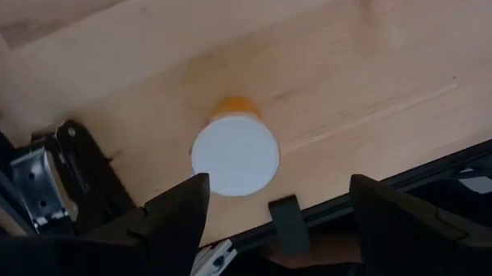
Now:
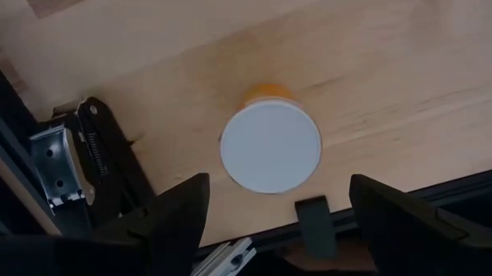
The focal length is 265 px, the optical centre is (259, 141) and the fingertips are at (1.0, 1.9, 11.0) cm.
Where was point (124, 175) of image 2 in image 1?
[105, 191]
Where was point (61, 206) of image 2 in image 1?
[46, 225]
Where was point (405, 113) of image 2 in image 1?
[358, 116]
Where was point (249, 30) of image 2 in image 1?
[213, 50]
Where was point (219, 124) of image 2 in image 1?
[189, 139]
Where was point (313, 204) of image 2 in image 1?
[285, 203]
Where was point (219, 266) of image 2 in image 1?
[202, 269]
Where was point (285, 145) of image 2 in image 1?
[246, 154]
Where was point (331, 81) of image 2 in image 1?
[290, 92]
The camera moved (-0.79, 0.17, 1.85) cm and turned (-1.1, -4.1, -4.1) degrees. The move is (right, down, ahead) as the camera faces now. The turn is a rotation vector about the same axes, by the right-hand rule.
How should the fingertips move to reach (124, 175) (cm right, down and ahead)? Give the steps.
Match in image 1: (105, 191)
Lens distortion: small
Without the rotation = (105, 191) rotated by (1.1, 4.1, 4.1) degrees = (127, 174)
Shift in x = 127 − 124 = 3 px, too small to triangulate
Depth ≈ 17.4 cm
Right of the camera = (x − centre x) × depth / focal length = (124 − 259) × 17.4 / 265 = -8.9 cm
Down from the camera = (y − centre y) × depth / focal length = (175 − 141) × 17.4 / 265 = 2.2 cm
Offset = (right, down, depth) − fingertips = (-8.9, 2.2, 17.4) − (1.0, 1.9, 11.0) = (-9.9, 0.3, 6.4) cm
Is that point where the fingertips would close? no
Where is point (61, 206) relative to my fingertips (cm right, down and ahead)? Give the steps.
Match in image 1: (46, 225)
Lens distortion: small, but the point shifts too little to triangulate reliably
Depth ≈ 14.4 cm
Right of the camera ≈ -10.9 cm
Down from the camera ≈ 3.6 cm
Offset = (right, down, depth) − fingertips = (-10.9, 3.6, 14.4) − (1.0, 1.9, 11.0) = (-11.9, 1.7, 3.4) cm
Is that point where the fingertips would close? no
